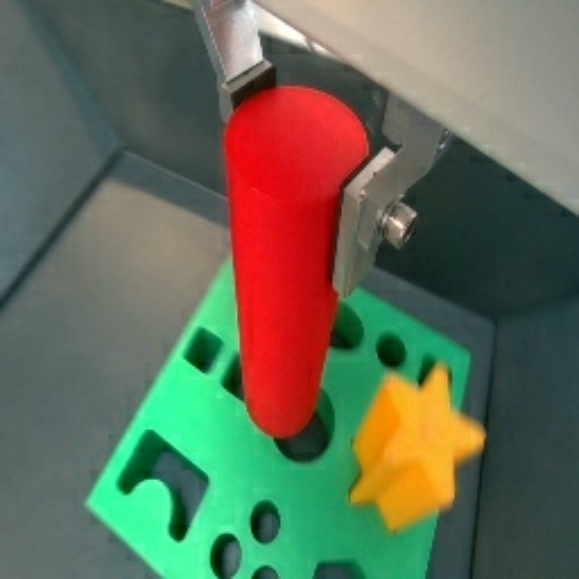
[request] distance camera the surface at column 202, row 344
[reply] 33.2 centimetres.
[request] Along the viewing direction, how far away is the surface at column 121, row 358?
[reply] 35.6 centimetres.
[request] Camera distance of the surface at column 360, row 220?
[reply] 11.3 centimetres.
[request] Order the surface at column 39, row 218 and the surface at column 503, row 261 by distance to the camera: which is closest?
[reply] The surface at column 503, row 261.
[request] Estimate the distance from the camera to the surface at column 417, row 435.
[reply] 17.9 centimetres.
